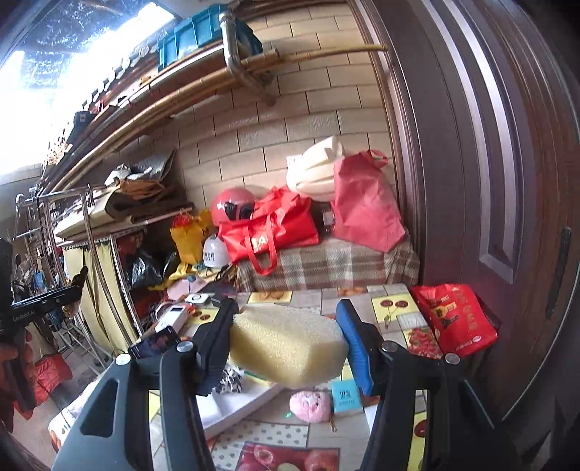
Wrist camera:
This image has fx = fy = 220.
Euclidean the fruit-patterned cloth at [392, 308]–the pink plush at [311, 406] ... 384 millimetres.
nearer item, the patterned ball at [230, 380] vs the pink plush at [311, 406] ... The pink plush.
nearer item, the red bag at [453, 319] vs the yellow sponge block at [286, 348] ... The yellow sponge block.
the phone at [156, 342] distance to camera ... 501 millimetres.
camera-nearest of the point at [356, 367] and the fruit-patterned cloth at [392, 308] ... The point at [356, 367].
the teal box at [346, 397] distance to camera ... 322 millimetres.
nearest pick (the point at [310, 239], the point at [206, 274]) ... The point at [310, 239].
